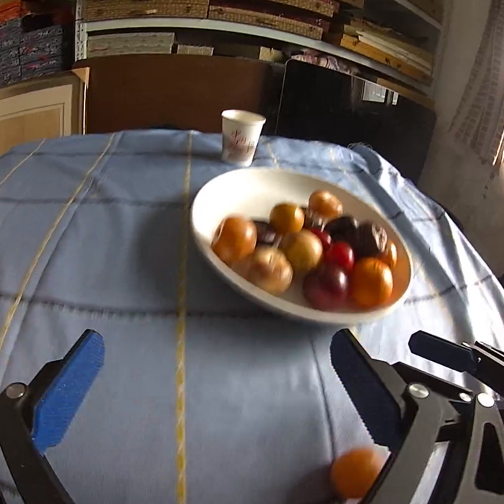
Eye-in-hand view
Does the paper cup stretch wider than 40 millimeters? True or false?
true
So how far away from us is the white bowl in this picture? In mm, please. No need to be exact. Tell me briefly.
324 millimeters from the camera.
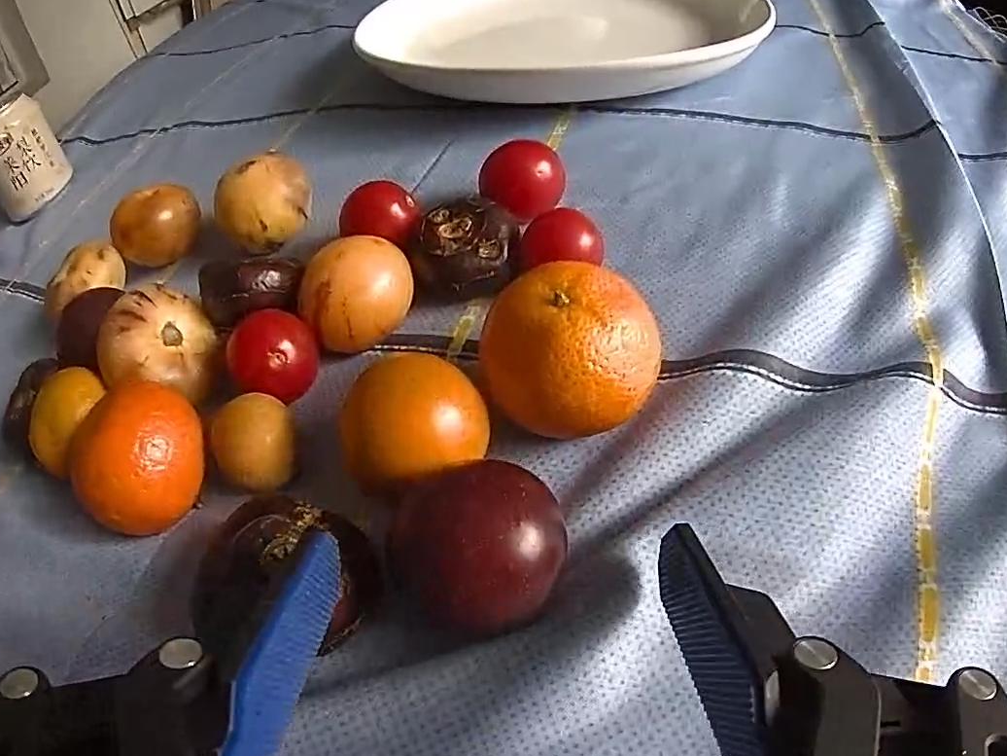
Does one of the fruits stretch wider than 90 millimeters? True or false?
false
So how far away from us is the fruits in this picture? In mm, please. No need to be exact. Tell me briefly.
186 millimeters from the camera.
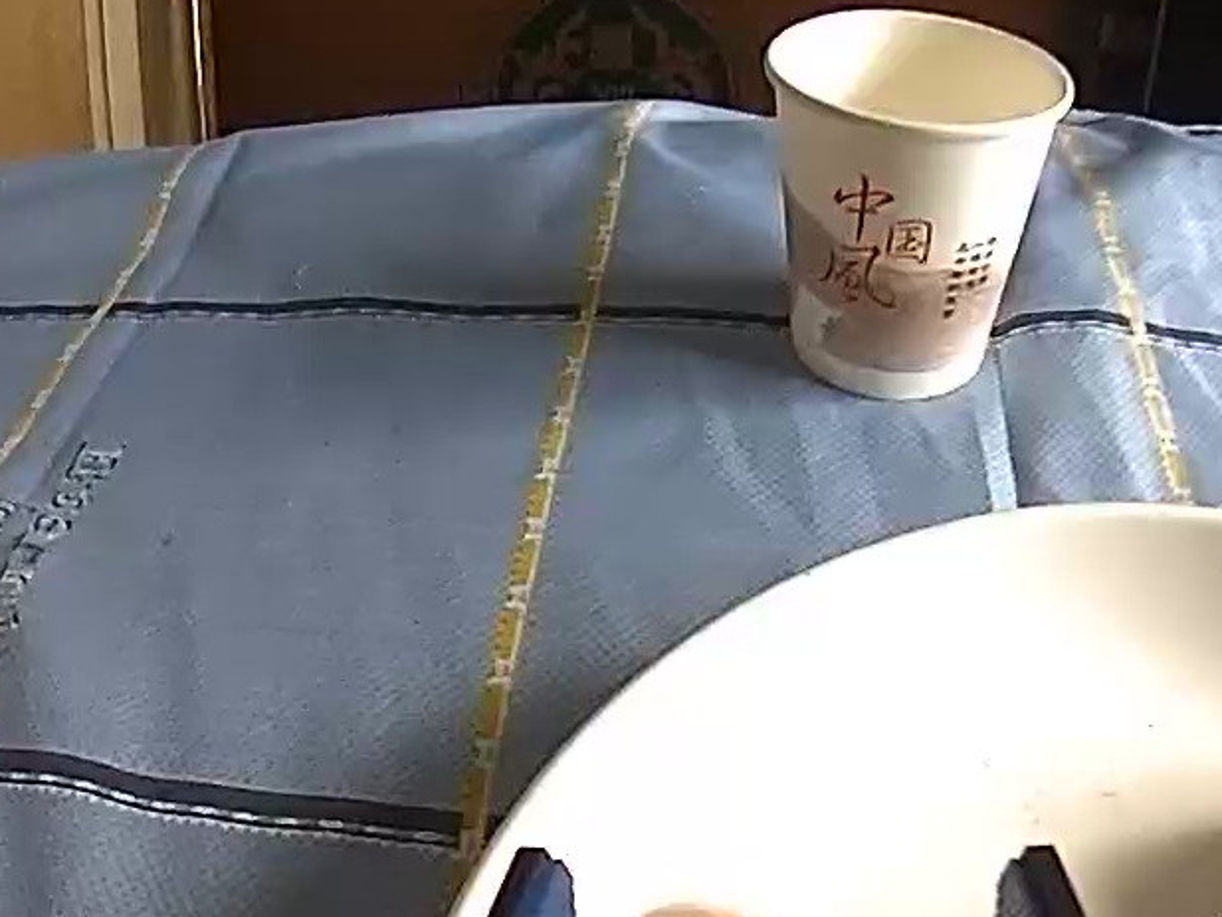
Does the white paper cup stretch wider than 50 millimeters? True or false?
true
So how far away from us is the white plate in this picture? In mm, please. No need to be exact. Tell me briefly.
234 millimeters from the camera.
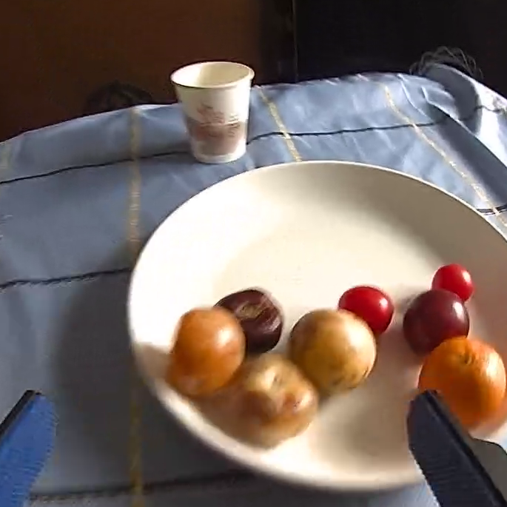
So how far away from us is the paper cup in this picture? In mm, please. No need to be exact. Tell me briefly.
387 millimeters from the camera.
